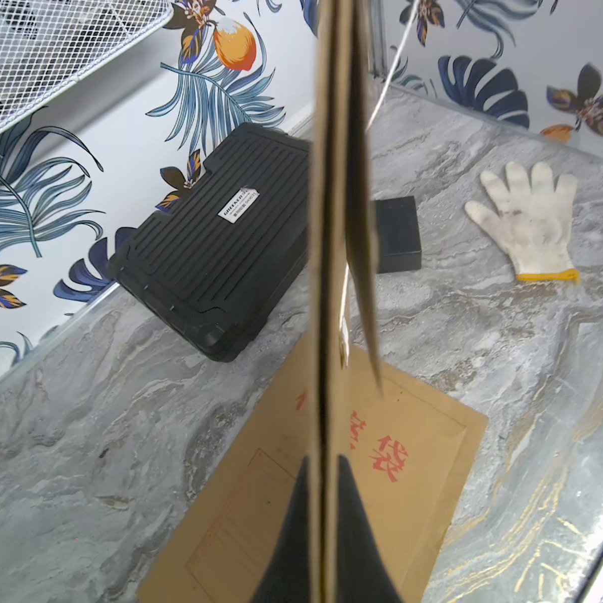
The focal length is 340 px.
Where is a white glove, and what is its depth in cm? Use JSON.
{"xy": [528, 229], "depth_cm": 49.4}
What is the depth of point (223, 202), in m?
0.550
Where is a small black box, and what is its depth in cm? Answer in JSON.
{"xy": [397, 224], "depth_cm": 50.1}
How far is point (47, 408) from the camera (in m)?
0.515
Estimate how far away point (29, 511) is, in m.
0.445
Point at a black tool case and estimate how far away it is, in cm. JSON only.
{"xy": [210, 262], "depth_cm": 49.2}
